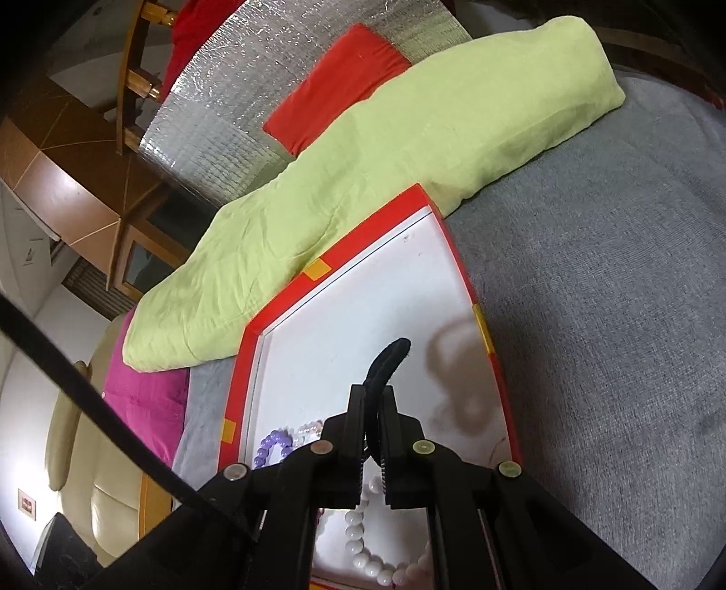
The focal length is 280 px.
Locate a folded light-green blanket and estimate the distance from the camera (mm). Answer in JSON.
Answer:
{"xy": [363, 182], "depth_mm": 241}

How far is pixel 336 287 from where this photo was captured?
10.23 inches

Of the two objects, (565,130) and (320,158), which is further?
(320,158)

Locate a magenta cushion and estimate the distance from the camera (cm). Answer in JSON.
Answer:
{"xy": [141, 409], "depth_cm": 43.8}

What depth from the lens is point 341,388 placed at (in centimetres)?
19.3

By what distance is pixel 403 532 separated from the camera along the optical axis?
0.363ft

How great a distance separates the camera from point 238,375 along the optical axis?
0.29 meters

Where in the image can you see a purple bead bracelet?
[268, 444]

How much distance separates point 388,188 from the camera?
223 millimetres

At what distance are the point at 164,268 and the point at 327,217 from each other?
0.87 meters

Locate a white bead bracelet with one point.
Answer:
(381, 558)

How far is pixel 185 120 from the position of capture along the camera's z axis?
0.56 m

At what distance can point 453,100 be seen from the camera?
0.570 ft

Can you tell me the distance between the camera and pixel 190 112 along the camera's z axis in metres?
0.54

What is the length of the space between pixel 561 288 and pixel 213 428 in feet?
1.43

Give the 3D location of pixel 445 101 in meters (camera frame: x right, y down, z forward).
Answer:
(0.066, -0.188, 0.179)

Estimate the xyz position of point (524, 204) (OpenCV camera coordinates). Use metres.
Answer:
(0.114, -0.085, 0.168)

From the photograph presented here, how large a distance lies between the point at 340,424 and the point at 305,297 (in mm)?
209

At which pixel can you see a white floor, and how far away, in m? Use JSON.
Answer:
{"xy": [393, 295], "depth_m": 0.201}

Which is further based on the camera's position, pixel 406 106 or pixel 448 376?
pixel 406 106

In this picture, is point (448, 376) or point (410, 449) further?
point (448, 376)

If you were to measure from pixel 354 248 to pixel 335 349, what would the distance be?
92mm
